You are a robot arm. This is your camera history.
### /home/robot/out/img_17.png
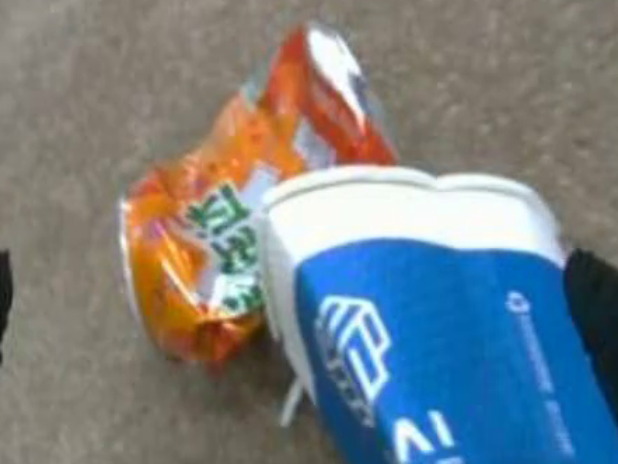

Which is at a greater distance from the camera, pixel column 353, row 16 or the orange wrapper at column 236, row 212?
pixel column 353, row 16
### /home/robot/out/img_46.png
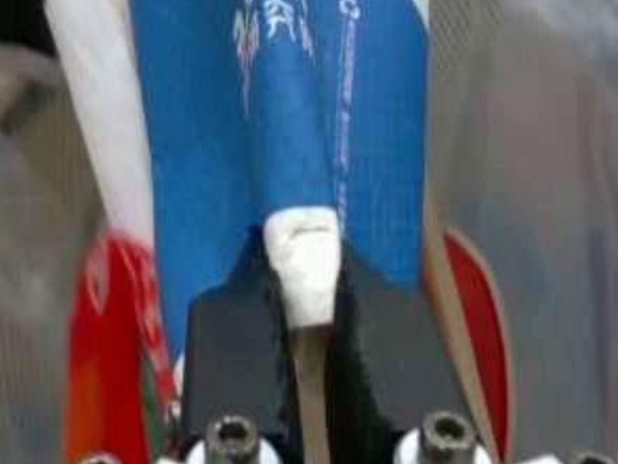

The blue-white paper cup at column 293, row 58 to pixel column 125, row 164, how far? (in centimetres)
4.7
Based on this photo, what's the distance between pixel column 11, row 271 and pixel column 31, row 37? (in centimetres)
5.8
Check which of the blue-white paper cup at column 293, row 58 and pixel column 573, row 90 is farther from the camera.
pixel column 573, row 90
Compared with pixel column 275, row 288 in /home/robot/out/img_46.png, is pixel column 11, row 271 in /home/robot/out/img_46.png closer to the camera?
no
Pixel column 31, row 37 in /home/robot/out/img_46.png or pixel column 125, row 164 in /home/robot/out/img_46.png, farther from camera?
pixel column 31, row 37 in /home/robot/out/img_46.png
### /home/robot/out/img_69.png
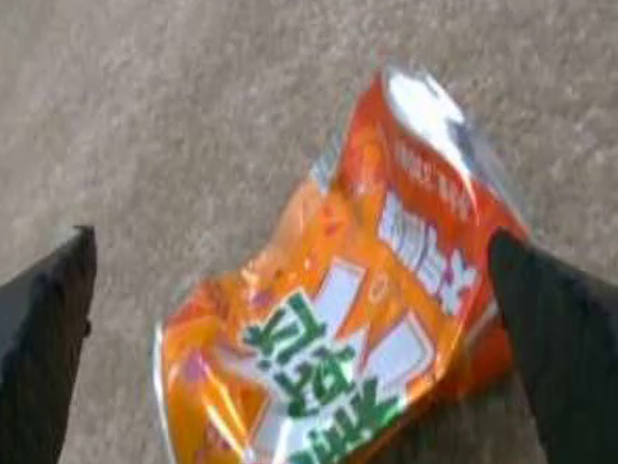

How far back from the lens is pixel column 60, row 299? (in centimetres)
12.4
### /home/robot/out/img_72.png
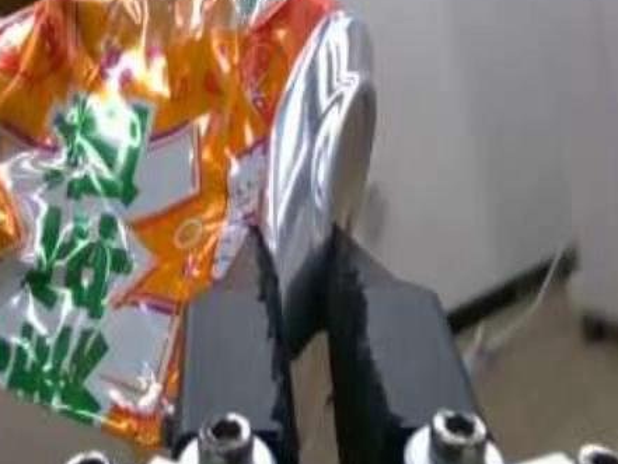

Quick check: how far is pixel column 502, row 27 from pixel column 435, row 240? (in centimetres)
41.9
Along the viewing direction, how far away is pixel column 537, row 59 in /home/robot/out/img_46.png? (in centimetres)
19.2
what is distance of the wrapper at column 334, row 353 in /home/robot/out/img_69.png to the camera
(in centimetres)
18.3
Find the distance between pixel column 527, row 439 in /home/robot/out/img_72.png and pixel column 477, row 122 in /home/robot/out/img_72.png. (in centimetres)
69.6
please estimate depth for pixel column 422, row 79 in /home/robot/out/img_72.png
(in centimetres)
164.5
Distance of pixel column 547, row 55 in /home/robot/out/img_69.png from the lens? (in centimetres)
22.7
